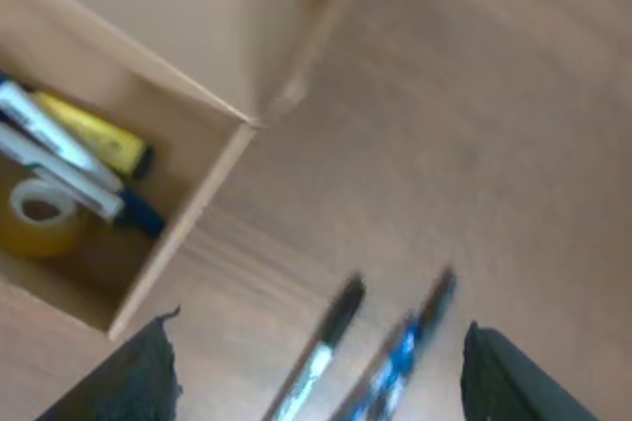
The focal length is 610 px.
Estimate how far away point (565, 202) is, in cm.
49.7
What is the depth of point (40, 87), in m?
0.402
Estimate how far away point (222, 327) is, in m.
0.422
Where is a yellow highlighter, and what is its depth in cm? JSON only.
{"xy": [115, 145], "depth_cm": 40.2}
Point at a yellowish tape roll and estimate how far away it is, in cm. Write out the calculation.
Position in the image: (40, 218)
Edges: (38, 179), (38, 256)
Span in the image = 256 - 179 = 77 px
Real span: about 4.8 cm
Depth = focal length * real span / span in the image = 610 * 4.8 / 77 = 38.0 cm
